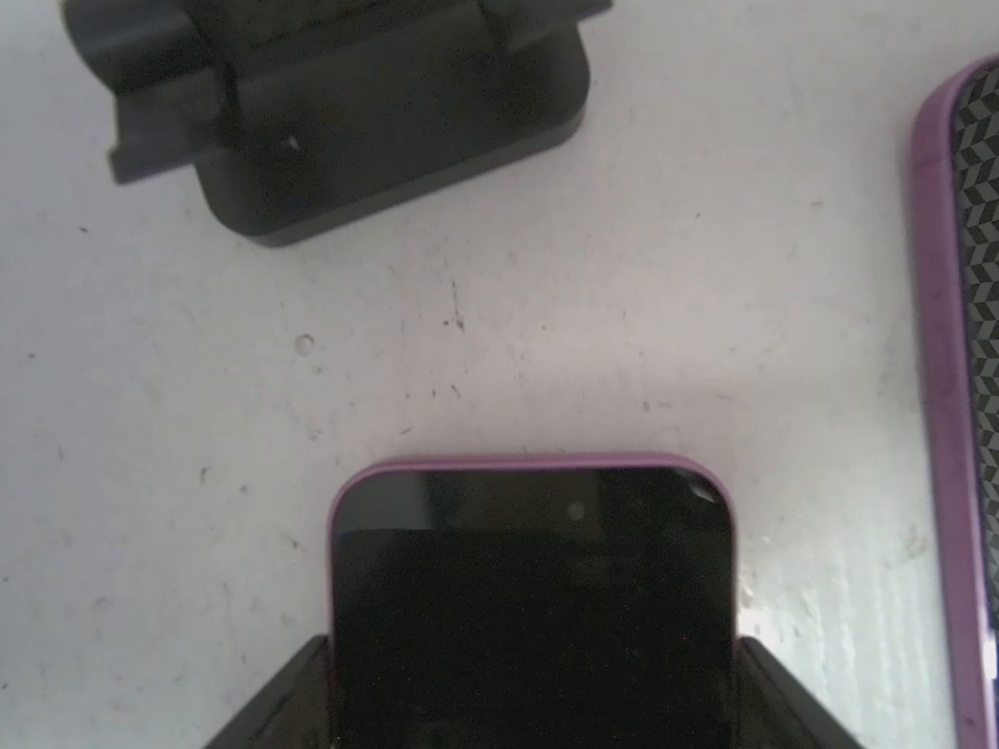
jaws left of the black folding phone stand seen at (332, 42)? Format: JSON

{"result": false}

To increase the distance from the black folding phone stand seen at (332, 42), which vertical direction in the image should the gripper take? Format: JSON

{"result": "down"}

